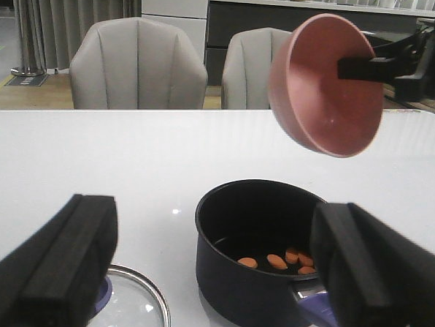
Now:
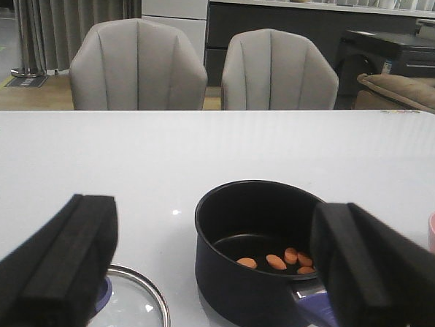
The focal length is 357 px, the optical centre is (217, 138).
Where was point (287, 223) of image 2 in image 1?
[288, 223]
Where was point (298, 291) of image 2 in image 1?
[299, 291]
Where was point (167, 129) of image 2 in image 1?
[167, 129]
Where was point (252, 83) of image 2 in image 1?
[253, 82]
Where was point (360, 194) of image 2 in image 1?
[360, 194]
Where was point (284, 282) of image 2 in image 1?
[285, 282]
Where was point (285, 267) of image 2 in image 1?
[285, 267]
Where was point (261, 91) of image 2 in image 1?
[261, 90]
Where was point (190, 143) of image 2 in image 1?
[190, 142]
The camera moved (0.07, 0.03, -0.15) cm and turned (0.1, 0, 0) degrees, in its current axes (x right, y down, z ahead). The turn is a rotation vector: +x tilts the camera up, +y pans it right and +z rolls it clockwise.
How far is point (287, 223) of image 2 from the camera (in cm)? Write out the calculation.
Match in image 1: (288, 223)
Lens distortion: small
With the camera's turn undone = (288, 223) rotated by (-0.1, 0, 0) degrees = (288, 224)
Shift in x = 288 − 287 = 1 px, too small to triangulate
Depth ≈ 47.1 cm
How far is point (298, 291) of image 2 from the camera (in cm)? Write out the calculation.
Match in image 1: (299, 291)
Lens distortion: small
With the camera's turn undone = (299, 291) rotated by (-0.1, 0, 0) degrees = (299, 292)
Shift in x = 299 − 298 = 1 px, too small to triangulate
Depth ≈ 32.3 cm
